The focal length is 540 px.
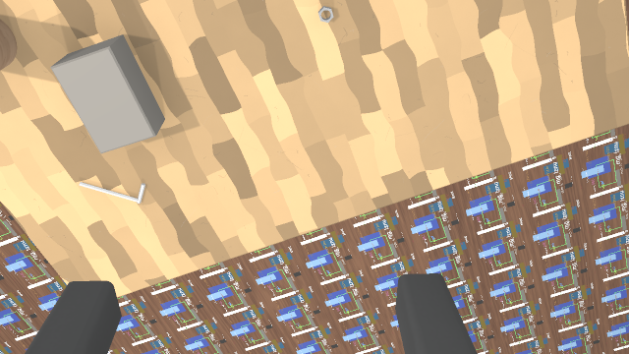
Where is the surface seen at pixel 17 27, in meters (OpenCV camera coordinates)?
(-0.209, -0.106, 0.377)

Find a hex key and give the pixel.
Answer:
(117, 194)

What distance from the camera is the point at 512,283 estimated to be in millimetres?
1705

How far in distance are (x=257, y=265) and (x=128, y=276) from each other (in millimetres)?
1163

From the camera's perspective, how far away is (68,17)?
1.230 ft

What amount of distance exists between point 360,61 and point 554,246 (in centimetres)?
145.6

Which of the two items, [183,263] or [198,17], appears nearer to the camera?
[198,17]

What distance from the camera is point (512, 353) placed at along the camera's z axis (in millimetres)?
1857

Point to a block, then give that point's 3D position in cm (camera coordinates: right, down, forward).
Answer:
[110,93], at (-14.0, -5.7, 36.8)

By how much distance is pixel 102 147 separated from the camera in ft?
1.270

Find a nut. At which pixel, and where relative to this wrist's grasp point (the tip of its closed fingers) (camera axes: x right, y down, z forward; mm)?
[322,19], offset (18, -137, 258)

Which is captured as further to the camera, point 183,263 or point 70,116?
point 183,263

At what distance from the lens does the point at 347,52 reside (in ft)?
1.291

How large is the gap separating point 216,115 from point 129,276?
182 mm

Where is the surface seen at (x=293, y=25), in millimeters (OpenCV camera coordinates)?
(-15, -109, 383)

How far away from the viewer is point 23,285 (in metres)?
1.645

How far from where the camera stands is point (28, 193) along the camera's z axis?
0.442 metres

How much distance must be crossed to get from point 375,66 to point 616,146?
133.6cm

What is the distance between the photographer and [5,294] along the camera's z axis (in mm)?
1660

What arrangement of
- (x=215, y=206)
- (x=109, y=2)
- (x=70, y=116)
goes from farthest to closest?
(x=215, y=206), (x=70, y=116), (x=109, y=2)
